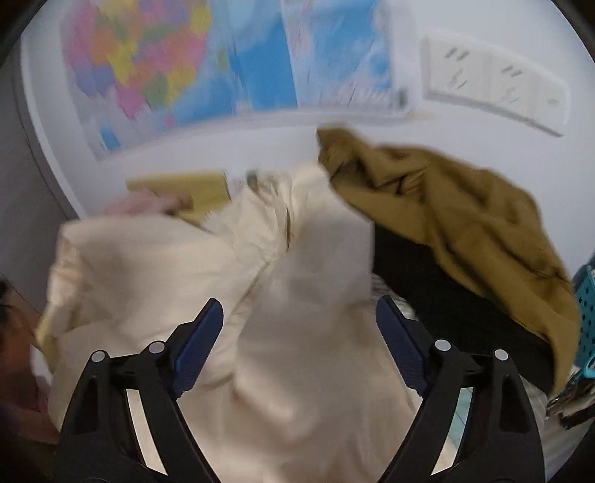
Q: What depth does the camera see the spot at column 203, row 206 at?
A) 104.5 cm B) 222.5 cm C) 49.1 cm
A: C
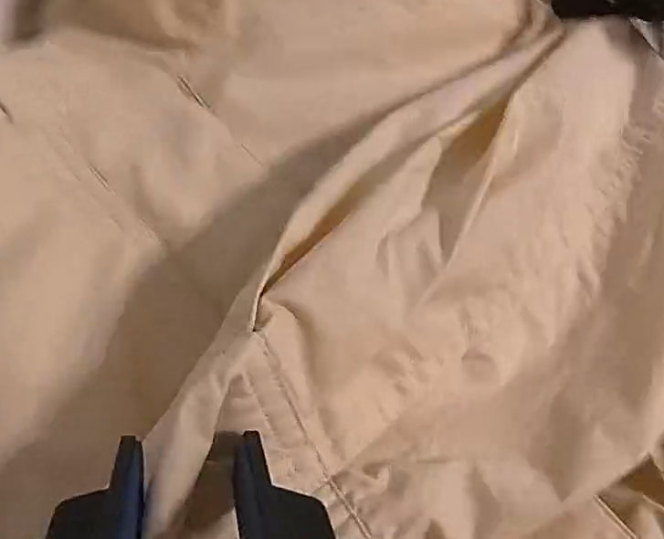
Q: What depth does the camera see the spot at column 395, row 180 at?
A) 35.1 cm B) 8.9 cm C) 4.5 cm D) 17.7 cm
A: D
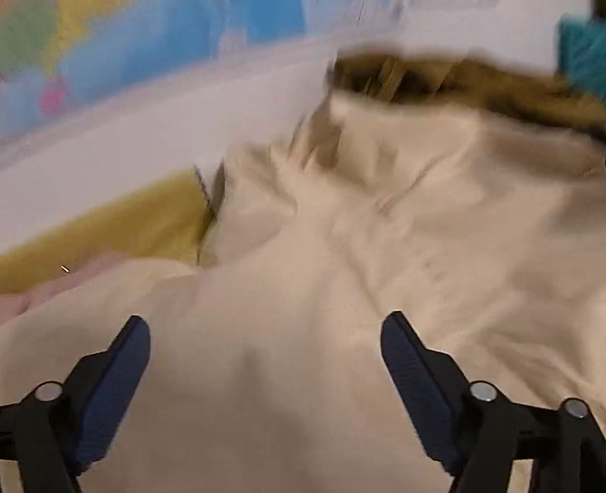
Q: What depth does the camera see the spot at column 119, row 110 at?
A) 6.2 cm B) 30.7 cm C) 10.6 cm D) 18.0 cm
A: B
